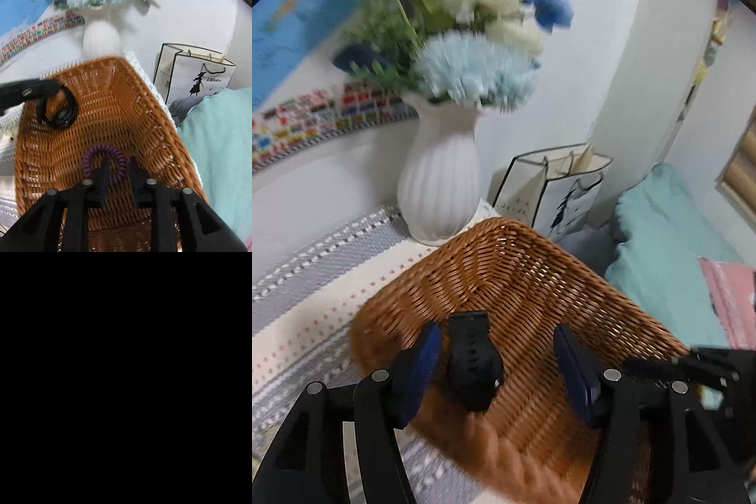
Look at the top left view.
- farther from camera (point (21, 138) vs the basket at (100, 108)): The basket at (100, 108)
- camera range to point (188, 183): 9 centimetres
